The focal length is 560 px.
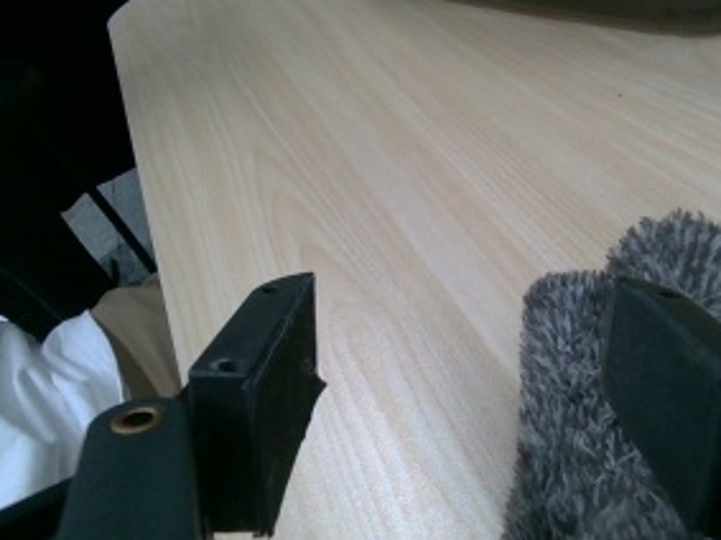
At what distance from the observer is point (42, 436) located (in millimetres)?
311

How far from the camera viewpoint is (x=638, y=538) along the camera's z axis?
89 millimetres

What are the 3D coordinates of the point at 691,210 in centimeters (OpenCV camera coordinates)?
(10.4, -1.9, 16.6)

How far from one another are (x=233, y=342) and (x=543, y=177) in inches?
6.12

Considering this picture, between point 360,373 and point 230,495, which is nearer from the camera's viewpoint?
point 230,495

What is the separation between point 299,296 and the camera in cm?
9.4

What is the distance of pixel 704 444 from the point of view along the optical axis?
6.6cm

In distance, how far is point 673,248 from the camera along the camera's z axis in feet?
0.394

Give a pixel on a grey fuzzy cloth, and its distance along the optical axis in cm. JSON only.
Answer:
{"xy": [584, 457], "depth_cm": 12.2}

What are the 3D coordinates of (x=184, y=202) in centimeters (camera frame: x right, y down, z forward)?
(-9.1, -3.5, 29.7)

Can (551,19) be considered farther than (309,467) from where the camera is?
Yes

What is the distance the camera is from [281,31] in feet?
1.202

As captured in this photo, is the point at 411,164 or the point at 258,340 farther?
the point at 411,164

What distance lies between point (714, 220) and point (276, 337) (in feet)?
0.481

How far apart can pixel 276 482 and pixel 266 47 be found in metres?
0.337

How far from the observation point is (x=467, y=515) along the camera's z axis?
146 millimetres

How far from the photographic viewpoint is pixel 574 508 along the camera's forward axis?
115mm

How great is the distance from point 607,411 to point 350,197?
147 mm
